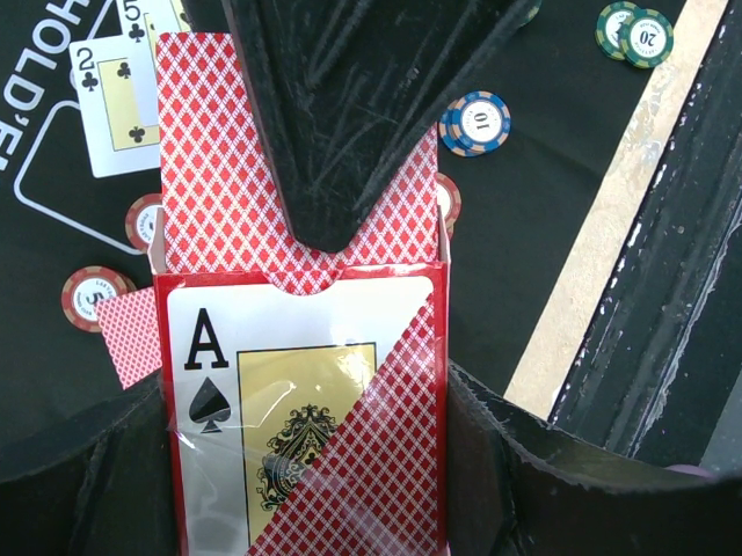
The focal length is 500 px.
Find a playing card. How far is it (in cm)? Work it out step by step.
Location: (121, 139)
Edges: (104, 39), (128, 172)
Size in pixels = √((128 - 104)² + (172 - 39)²) = 135 px
Actual size ≈ 8.7 cm
Depth = focal length × actual size / size in pixels = 500 × 8.7 / 135 = 32.2 cm
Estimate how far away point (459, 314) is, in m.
0.337
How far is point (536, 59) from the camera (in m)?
0.341
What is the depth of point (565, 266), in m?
0.344
